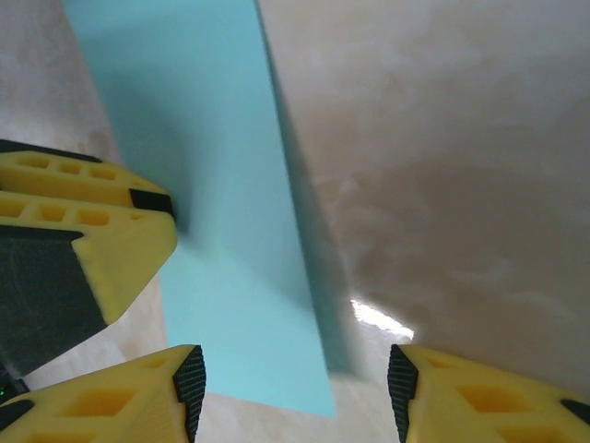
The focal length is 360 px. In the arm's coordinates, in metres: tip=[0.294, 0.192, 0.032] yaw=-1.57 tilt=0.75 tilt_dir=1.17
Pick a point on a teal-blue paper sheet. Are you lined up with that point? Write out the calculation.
Teal-blue paper sheet: at (179, 66)
Going straight down, the gripper lands at: (344, 332)
Error right in the picture: about -0.074 m
Error up in the picture: about 0.087 m
Picture right, in the arm's axes = (cos(yaw), sin(yaw)) = (cos(-1.57), sin(-1.57)) = (0.001, -1.000)
Picture up, in the arm's axes = (-sin(yaw), cos(yaw)) = (1.000, 0.001)
Move = error right * picture right + error up * picture up = -0.074 * (0.001, -1.000) + 0.087 * (1.000, 0.001) = (0.087, 0.074) m
New position = tip + move = (0.294, 0.192) + (0.087, 0.074) = (0.381, 0.266) m
Distance to move = sqrt(0.087^2 + 0.074^2) = 0.114 m
Lined up (within 0.02 m)? 0.114 >= 0.02, so no
